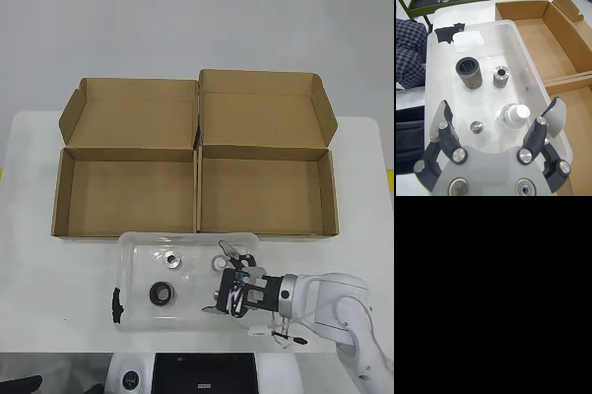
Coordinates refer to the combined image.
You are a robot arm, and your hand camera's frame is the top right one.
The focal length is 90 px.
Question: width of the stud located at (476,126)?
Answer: 2.4 cm

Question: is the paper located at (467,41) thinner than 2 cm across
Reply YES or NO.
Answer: NO

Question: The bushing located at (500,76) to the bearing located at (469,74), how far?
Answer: 6.9 cm

